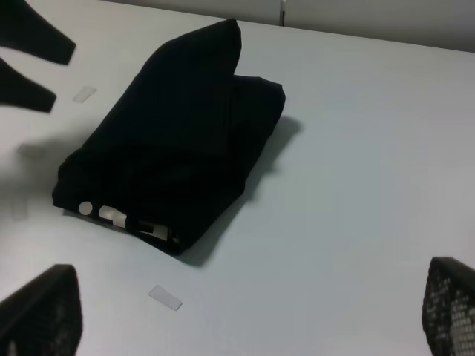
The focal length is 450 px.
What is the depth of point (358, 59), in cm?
63.3
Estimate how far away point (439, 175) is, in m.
0.498
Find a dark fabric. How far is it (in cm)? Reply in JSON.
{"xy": [171, 157], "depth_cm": 45.4}
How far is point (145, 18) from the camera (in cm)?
69.0
